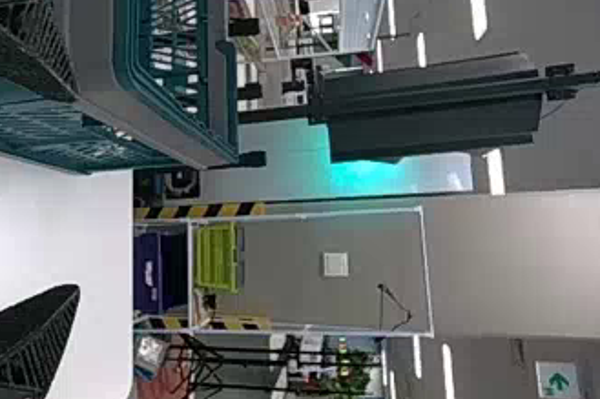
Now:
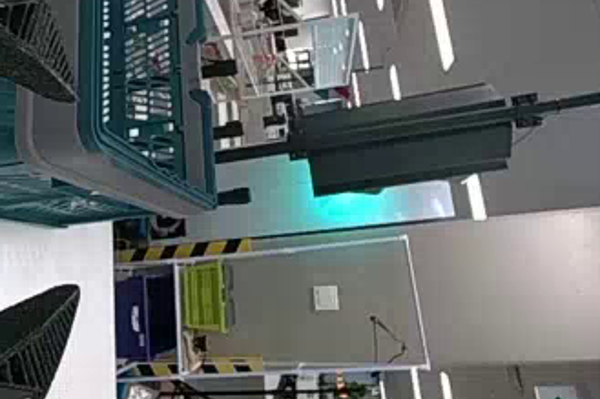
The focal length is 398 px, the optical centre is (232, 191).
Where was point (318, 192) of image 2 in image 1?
[335, 158]
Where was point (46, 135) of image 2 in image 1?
[82, 69]
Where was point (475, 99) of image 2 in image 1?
[506, 68]
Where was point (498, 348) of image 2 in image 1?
[504, 322]
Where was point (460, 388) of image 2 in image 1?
[461, 359]
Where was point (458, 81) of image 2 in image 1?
[489, 50]
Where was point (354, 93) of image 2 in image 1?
[378, 61]
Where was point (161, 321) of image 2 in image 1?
[173, 277]
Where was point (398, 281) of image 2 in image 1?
[409, 252]
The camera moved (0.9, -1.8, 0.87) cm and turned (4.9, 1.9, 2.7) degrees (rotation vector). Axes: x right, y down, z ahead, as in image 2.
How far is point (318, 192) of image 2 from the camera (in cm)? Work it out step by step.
Match in image 1: (335, 158)
Lens distortion: small
With the camera's turn undone = (335, 158) rotated by (-4.9, -1.9, -2.7) degrees = (320, 188)
Parallax in y = 188 − 192 = -4 px, too small to triangulate
Depth ≈ 158.5 cm
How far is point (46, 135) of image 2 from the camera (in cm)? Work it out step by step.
Match in image 1: (82, 69)
Lens distortion: small
With the camera's turn undone = (82, 69) rotated by (-4.9, -1.9, -2.7) degrees = (65, 111)
Parallax in y = 111 − 135 = -24 px
Pixels from centre = 111 − 191 = -80 px
Depth = (focal length × move down − pixels from centre × move ahead) ÷ parallax = (398 × (-1.8) − (-80) × 0.87) ÷ (-24) = (-716.4 − (-69.6)) ÷ (-24) = -646.8 ÷ (-24) = 26.9 cm
